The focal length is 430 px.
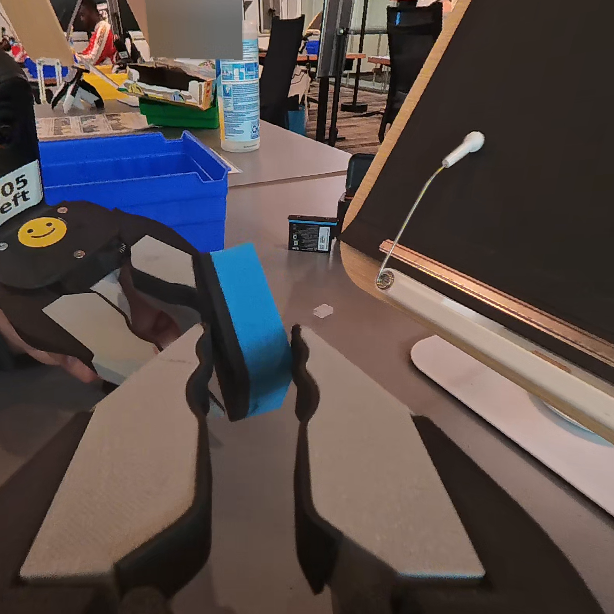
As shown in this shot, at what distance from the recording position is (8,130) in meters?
0.19

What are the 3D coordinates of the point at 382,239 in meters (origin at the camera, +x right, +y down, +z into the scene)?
(0.046, -0.042, 0.301)

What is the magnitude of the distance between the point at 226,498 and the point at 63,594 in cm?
19.4

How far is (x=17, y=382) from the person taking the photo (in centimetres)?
30.1

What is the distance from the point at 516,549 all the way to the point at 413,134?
28.2 cm

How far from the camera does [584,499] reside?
0.835 feet

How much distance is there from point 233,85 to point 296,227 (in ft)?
1.65

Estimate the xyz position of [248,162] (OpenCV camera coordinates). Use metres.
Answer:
(-0.125, -0.273, 0.877)

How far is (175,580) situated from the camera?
0.06 meters

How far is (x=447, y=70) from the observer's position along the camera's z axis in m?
0.30

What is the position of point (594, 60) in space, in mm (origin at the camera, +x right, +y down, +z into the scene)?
(134, -115, 246)

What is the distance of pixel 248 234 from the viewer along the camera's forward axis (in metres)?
0.57

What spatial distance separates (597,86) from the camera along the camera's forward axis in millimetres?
241

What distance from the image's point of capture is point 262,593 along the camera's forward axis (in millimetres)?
188

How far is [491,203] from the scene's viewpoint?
0.26m
